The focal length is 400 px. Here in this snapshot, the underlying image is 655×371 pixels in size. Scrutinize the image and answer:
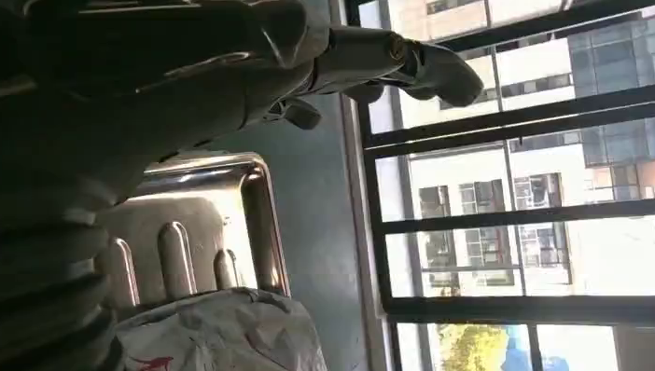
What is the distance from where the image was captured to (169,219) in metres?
0.263

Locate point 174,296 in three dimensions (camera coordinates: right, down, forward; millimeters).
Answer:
(-101, 73, 261)

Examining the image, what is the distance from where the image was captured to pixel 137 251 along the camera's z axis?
23.8cm

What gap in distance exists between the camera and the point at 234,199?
0.313 metres

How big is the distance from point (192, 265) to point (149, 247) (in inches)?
1.50

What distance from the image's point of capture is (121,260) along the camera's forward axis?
226 mm

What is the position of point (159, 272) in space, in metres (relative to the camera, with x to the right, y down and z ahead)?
(-0.107, 0.055, 0.253)

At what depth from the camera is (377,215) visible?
8.233 ft

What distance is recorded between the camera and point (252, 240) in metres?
0.325

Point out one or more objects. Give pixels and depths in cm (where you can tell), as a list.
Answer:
- parcel (226,352)
- tray (206,223): 29.0 cm

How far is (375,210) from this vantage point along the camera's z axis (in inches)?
98.71

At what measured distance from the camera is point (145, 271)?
24.2 cm
